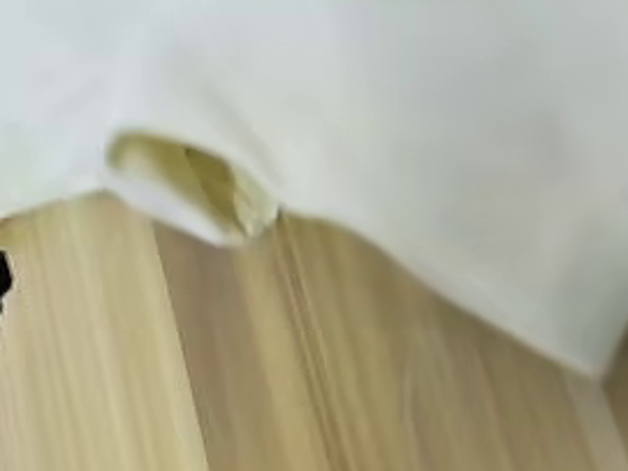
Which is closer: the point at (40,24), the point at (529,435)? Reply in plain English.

Closer: the point at (529,435)

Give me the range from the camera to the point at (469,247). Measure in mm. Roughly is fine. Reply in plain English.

About 113 millimetres.

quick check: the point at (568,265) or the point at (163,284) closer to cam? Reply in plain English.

The point at (568,265) is closest.

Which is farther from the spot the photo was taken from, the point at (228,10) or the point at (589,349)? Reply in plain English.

It would be the point at (228,10).

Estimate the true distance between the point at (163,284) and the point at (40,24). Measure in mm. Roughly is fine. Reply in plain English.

About 81 millimetres, straight-line.

